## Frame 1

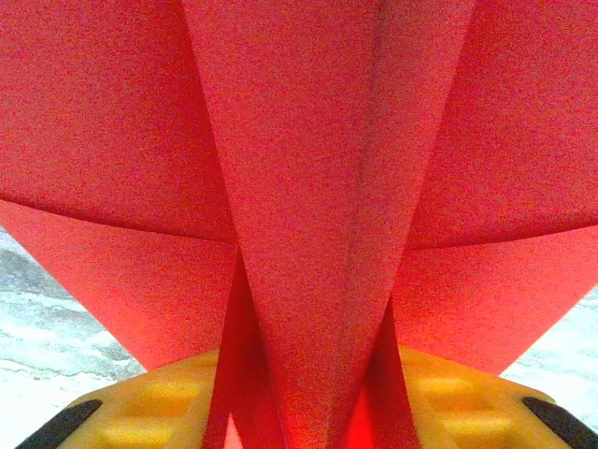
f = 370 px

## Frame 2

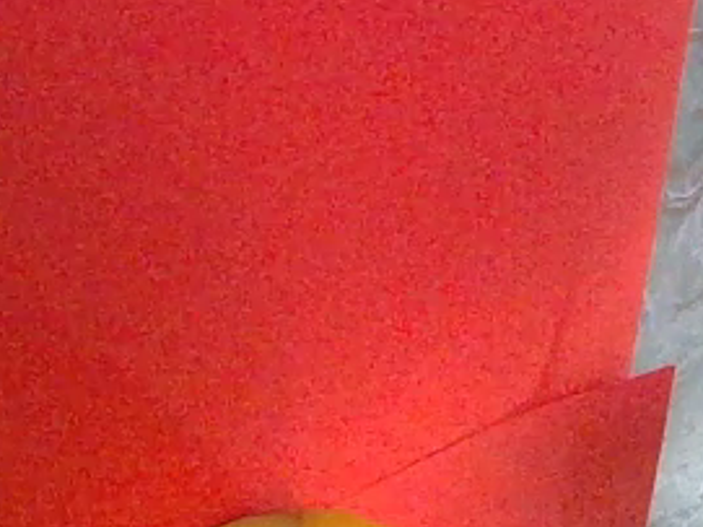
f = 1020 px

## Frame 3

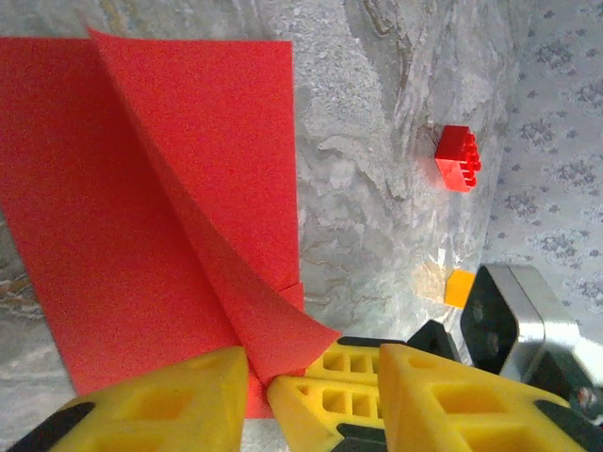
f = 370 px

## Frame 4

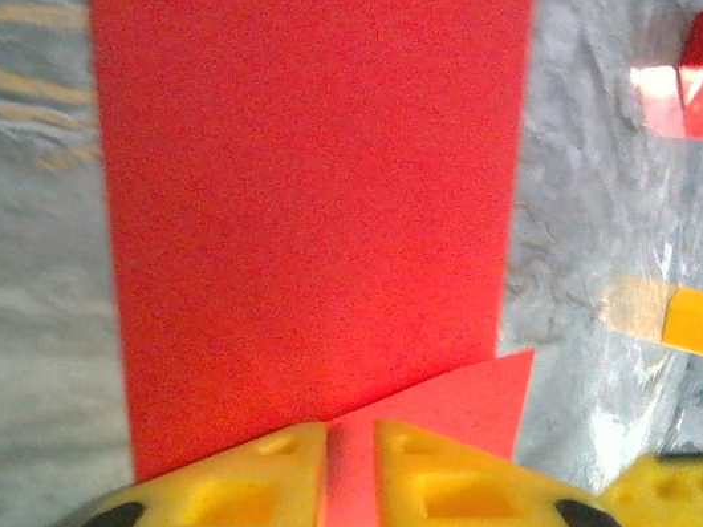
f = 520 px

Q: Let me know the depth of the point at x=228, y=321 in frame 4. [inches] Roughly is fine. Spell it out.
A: Three inches.
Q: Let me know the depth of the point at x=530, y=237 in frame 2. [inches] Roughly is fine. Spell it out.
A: Five inches.
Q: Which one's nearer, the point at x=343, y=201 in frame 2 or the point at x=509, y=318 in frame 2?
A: The point at x=343, y=201 in frame 2.
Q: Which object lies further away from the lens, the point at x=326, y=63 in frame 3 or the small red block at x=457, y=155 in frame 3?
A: The small red block at x=457, y=155 in frame 3.
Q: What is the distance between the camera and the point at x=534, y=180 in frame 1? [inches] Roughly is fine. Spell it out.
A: Three inches.
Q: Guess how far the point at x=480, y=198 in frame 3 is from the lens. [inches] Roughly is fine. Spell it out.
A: Nineteen inches.
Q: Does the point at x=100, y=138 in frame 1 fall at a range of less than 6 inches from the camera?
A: Yep.
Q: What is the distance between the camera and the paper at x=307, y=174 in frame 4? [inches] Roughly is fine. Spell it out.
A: Three inches.
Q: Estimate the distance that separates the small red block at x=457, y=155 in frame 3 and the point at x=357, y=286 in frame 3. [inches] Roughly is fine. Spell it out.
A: Six inches.
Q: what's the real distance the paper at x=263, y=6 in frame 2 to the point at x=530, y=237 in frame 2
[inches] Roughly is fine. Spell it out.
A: Two inches.
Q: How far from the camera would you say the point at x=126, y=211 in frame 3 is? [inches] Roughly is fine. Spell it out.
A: Four inches.
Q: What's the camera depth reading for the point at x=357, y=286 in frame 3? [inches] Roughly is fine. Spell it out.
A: Nine inches.
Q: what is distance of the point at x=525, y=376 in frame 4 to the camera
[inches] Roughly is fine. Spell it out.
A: Seven inches.
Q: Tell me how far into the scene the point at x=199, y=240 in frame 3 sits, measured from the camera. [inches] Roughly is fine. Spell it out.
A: Five inches.
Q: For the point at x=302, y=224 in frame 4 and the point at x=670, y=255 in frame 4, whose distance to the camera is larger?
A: The point at x=670, y=255 in frame 4.
